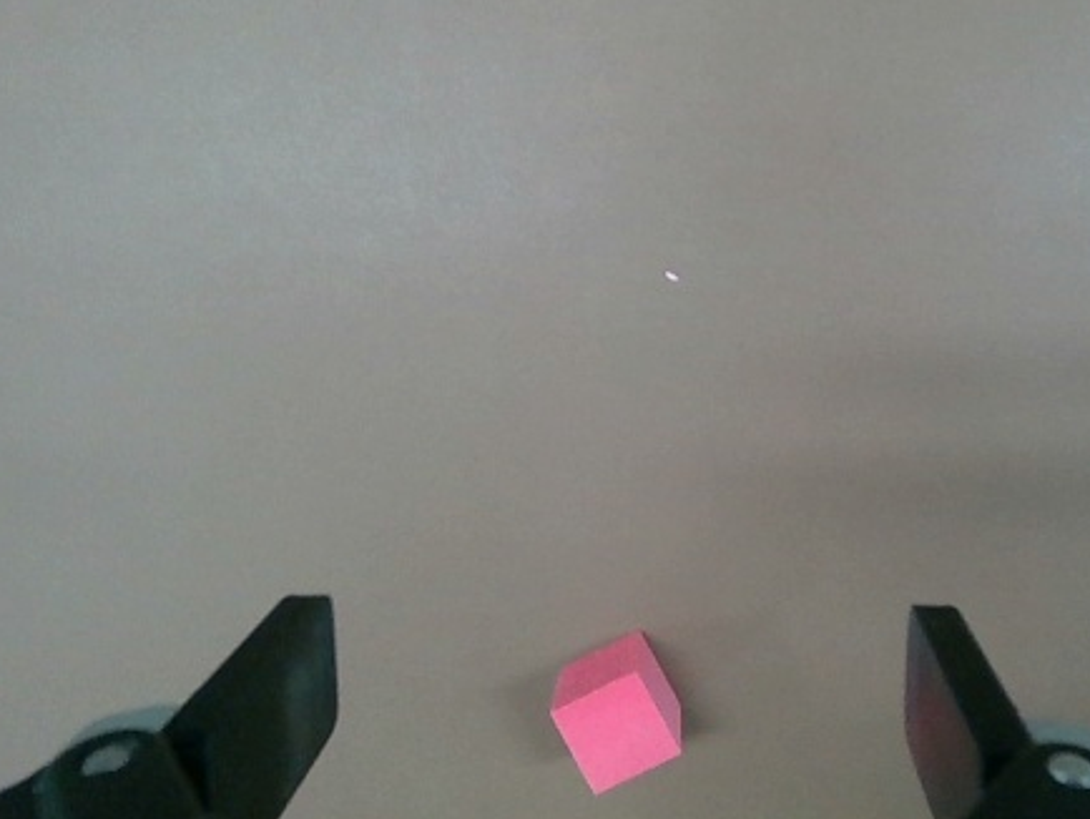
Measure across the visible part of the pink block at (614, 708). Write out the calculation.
Physical size ≈ 7.8 cm
Edges: (587, 654), (645, 769)
Size in pixels = √((645 − 587)² + (769 − 654)²) = 129 px
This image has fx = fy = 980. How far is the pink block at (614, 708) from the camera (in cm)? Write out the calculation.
Depth = focal length × physical size / size in pixels = 980 × 7.8 / 129 = 59.3 cm
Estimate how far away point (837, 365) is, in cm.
63.8
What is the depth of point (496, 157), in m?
0.63
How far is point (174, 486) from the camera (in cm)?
63.5
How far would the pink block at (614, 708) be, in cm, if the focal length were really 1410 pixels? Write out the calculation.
Depth = focal length × physical size / size in pixels = 1410 × 7.8 / 129 = 85.3 cm
